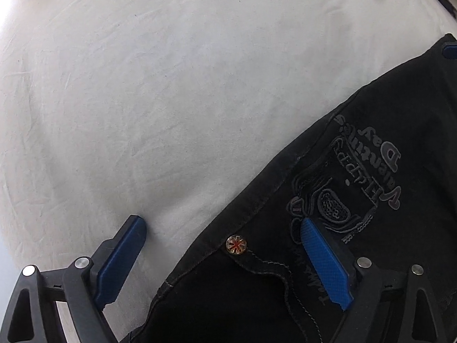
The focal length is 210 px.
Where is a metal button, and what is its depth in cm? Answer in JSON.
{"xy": [236, 244], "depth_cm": 11.5}
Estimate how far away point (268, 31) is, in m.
0.161
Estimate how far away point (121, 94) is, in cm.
13.6
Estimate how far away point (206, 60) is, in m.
0.147
